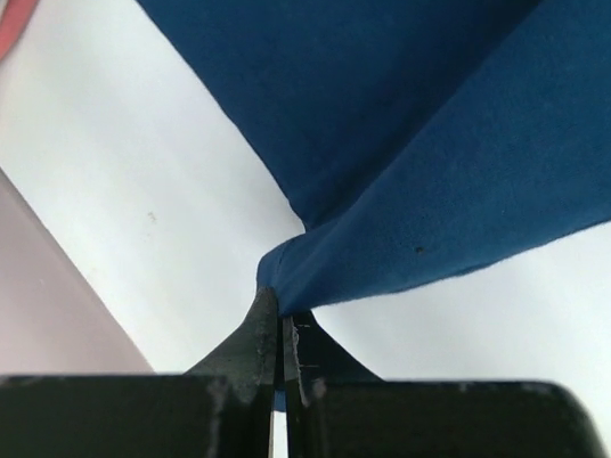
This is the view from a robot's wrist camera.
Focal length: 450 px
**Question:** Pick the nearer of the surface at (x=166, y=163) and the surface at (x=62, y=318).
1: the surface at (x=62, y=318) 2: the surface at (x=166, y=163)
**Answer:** 2

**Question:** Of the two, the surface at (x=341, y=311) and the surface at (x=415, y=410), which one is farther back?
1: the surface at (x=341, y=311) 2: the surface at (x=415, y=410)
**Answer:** 1

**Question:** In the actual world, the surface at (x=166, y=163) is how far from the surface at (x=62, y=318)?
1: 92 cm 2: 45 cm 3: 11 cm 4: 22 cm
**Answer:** 4

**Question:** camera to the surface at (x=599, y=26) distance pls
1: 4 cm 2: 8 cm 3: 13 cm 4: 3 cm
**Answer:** 3

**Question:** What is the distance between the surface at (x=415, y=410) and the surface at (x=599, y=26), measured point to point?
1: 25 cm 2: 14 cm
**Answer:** 2

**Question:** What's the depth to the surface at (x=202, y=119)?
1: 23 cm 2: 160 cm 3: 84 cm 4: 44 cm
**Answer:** 1

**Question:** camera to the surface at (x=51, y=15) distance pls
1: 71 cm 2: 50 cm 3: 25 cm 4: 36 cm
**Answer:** 3

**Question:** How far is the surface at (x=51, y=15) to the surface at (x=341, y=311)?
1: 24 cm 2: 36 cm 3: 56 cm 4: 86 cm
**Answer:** 1

